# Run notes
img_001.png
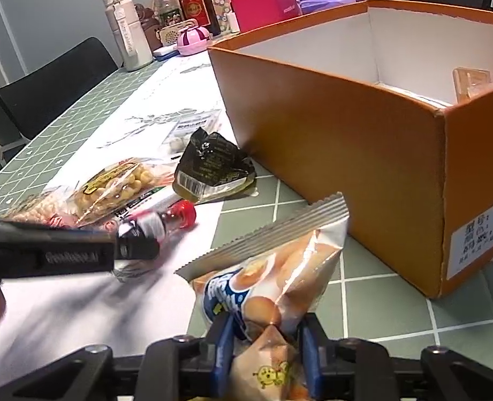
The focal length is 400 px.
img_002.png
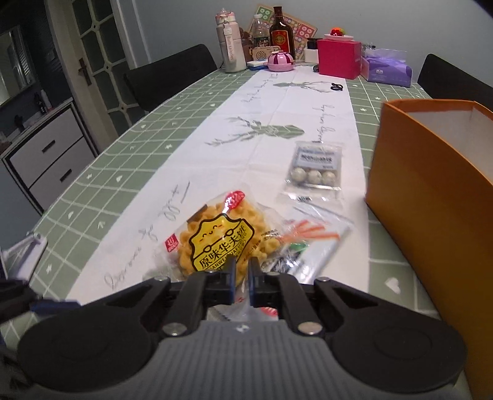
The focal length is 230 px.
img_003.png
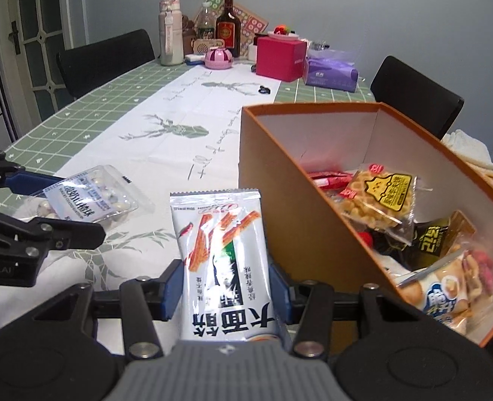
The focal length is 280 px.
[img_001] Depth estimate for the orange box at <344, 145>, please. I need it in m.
about 0.227 metres

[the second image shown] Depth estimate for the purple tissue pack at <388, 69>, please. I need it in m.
about 0.484 metres

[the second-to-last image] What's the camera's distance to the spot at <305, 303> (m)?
about 0.071 metres

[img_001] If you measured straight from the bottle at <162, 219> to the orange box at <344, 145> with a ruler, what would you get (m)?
about 0.156 metres

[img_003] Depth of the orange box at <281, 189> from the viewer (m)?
about 0.234 metres

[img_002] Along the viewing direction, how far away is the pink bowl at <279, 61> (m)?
about 0.637 metres

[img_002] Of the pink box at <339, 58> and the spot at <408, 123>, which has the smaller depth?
the spot at <408, 123>

